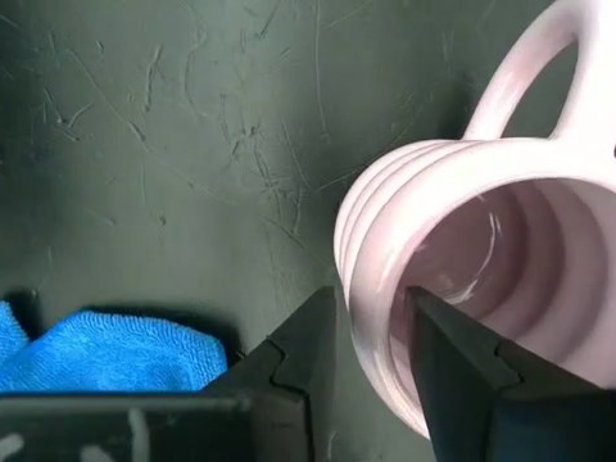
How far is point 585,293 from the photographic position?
0.407 feet

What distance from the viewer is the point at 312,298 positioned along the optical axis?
96mm

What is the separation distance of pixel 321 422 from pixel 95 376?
161mm

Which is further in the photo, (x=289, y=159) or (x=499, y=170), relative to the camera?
(x=289, y=159)

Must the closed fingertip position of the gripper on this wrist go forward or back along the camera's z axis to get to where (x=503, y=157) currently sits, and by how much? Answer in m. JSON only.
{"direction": "back", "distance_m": 0.020}

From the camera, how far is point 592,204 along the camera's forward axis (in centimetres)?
10.9

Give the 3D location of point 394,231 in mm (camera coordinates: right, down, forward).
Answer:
(20, 0, 94)

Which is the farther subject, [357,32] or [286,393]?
[357,32]

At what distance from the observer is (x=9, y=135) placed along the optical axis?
0.629ft

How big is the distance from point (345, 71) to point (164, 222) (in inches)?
4.21

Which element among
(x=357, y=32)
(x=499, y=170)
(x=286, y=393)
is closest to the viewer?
(x=286, y=393)

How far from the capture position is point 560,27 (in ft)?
0.385

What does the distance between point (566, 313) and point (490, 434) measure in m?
0.092

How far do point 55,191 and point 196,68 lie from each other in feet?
0.280

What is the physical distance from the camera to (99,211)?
0.641 ft

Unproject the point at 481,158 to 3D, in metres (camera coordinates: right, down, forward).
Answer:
(0.039, -0.016, 0.090)

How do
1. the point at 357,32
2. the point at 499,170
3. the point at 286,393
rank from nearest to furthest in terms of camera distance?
1. the point at 286,393
2. the point at 499,170
3. the point at 357,32

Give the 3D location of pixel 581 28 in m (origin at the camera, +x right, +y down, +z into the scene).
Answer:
(0.071, -0.052, 0.102)

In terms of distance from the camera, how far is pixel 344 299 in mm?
198

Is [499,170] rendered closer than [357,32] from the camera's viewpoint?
Yes

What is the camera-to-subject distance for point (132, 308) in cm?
20.2

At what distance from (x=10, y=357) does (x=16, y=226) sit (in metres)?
0.060

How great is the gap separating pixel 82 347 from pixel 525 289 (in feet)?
0.641

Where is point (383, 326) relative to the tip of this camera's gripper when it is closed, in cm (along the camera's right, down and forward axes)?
(0.1, 0.2, -1.2)

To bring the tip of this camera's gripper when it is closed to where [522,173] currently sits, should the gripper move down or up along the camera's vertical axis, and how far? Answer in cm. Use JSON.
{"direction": "up", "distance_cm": 3.3}

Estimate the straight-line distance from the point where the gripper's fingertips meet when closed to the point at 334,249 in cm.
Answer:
8.5

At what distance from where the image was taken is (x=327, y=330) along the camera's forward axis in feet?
0.265
